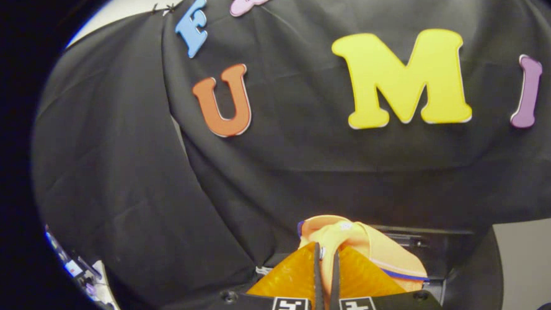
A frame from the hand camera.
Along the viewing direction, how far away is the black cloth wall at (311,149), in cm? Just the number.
68.4
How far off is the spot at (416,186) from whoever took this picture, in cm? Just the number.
54.4
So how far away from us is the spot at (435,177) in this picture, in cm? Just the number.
49.8
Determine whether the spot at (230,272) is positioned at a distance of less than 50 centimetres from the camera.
nope
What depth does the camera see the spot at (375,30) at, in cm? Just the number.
39.1
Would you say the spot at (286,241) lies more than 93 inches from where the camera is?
nope
